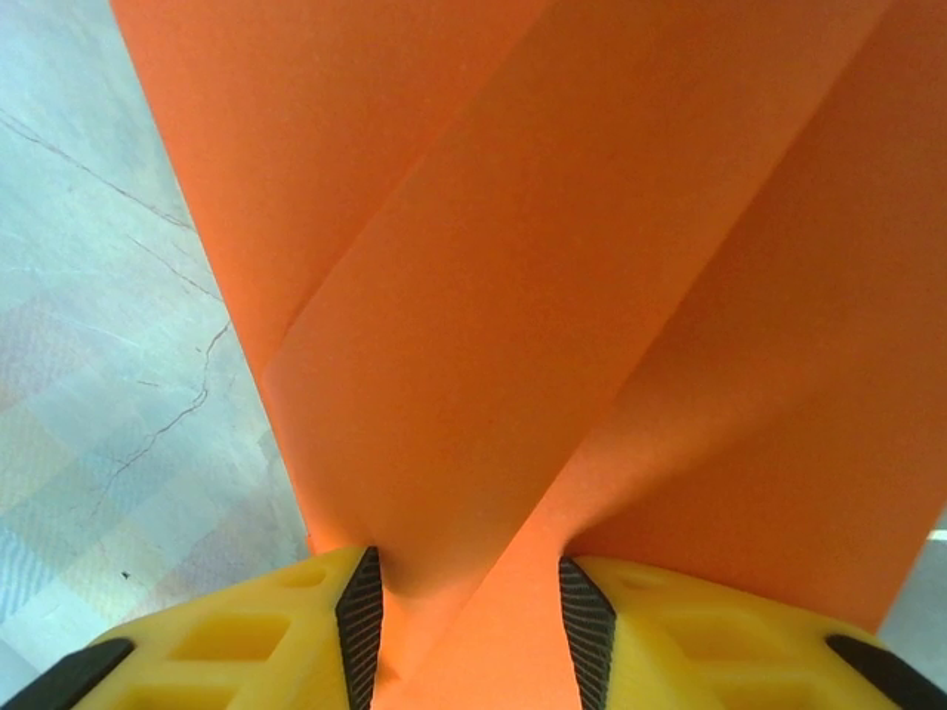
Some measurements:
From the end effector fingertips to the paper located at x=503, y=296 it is 0.05 metres.
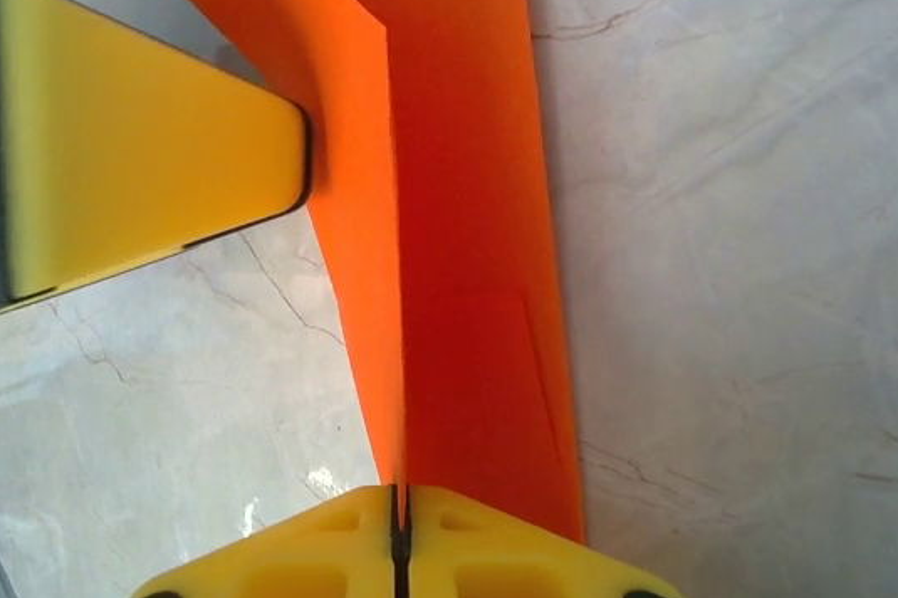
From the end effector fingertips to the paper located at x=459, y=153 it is 0.05 metres.
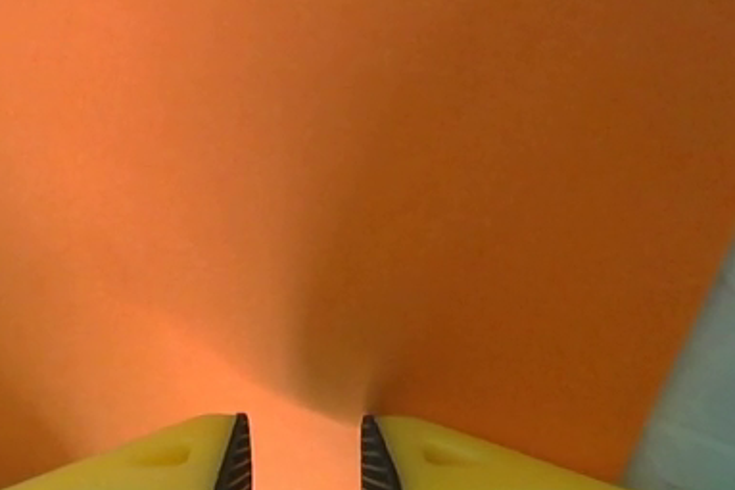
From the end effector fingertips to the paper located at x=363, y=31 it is 0.05 metres.
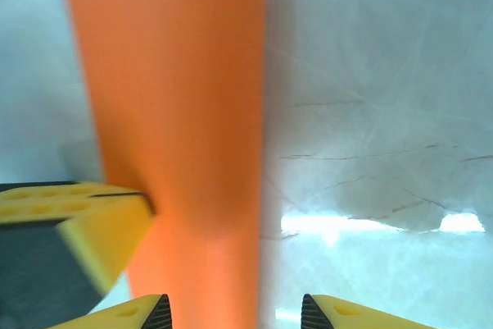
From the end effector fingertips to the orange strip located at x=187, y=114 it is 0.07 metres.
